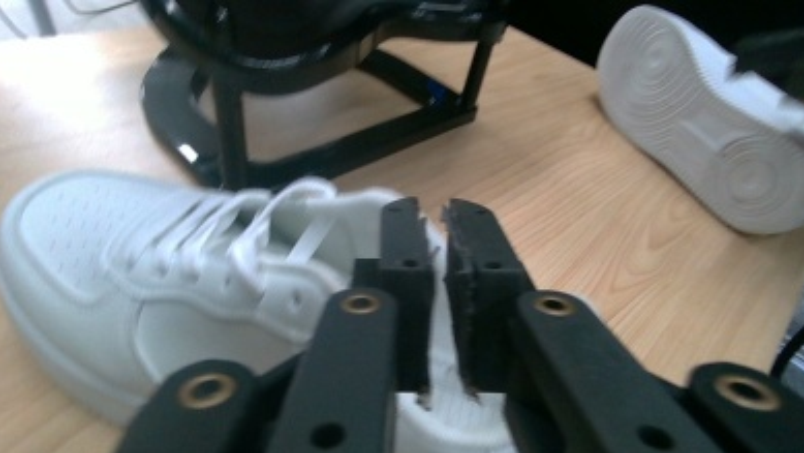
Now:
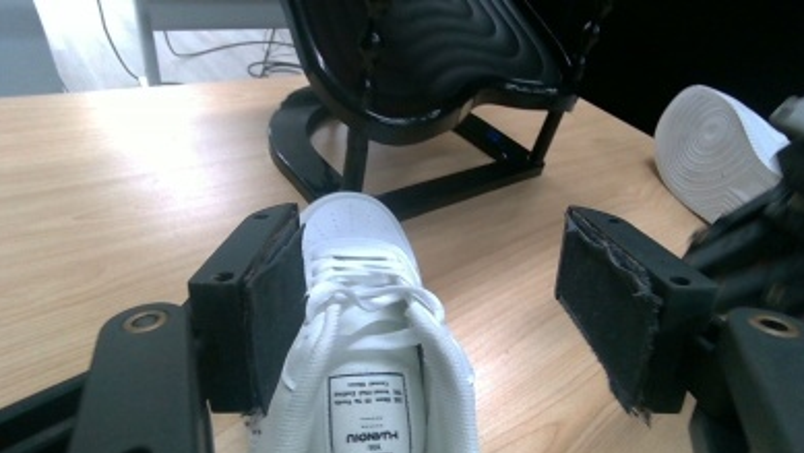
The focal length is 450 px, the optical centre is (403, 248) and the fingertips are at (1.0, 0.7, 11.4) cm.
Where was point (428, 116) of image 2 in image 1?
[316, 55]
